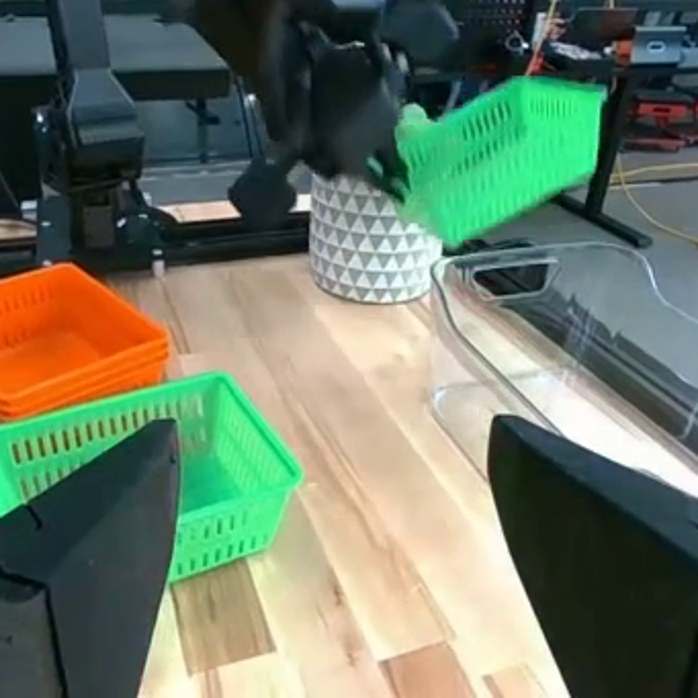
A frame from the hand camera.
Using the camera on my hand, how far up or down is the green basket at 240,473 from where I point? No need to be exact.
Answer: Down 17cm
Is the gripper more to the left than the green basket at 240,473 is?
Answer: No
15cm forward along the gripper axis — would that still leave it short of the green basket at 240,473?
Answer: Yes
